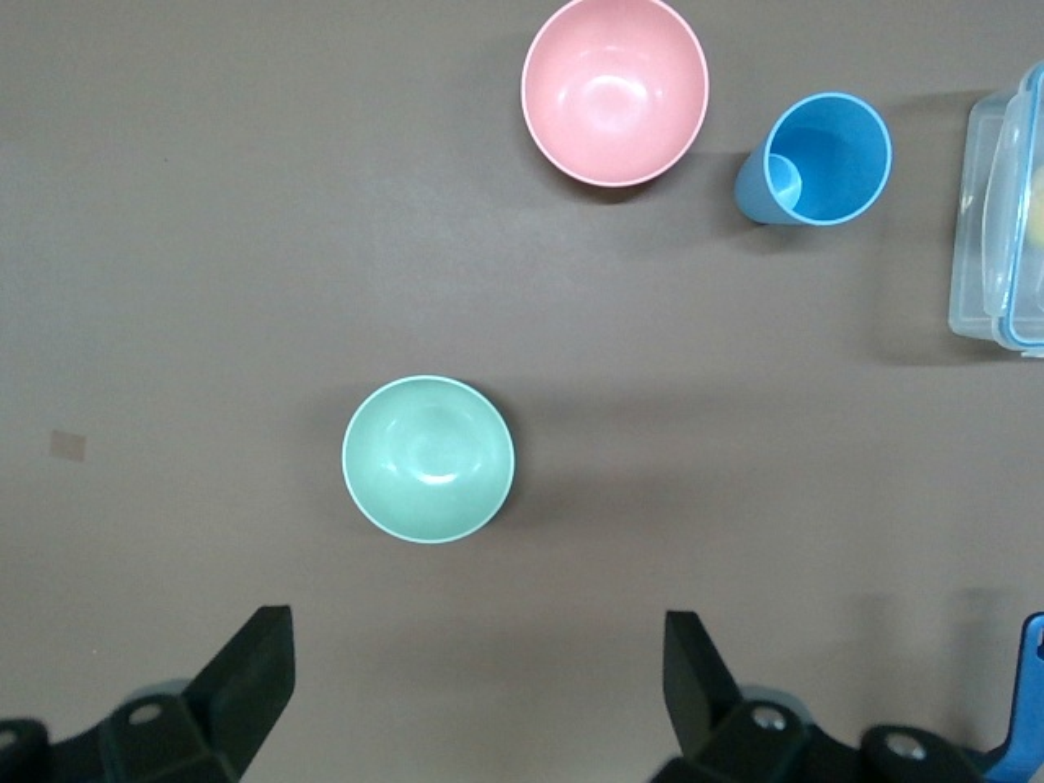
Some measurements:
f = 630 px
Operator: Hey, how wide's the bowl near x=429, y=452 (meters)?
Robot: 0.137 meters.
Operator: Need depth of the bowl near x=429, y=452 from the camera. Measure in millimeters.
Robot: 546 millimeters.
